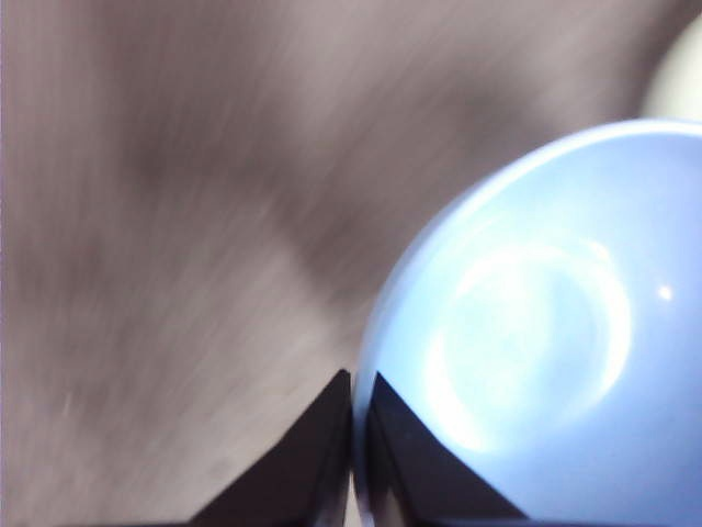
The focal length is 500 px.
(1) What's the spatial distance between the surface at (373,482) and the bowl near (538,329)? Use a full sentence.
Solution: The estimated distance from the bowl near (538,329) to the surface at (373,482) is 0.087m.
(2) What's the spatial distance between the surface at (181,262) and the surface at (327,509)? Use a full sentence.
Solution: The estimated distance from the surface at (327,509) to the surface at (181,262) is 0.152m.
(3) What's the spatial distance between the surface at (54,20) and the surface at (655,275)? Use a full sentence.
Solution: The estimated distance from the surface at (655,275) to the surface at (54,20) is 0.249m.
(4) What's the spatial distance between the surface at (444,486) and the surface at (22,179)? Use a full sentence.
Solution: The estimated distance from the surface at (22,179) to the surface at (444,486) is 0.208m.
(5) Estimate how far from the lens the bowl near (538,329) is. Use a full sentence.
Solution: Relative to the camera, the bowl near (538,329) sits at a depth of 0.164m.
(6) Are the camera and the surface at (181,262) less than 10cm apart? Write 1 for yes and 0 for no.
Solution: 0
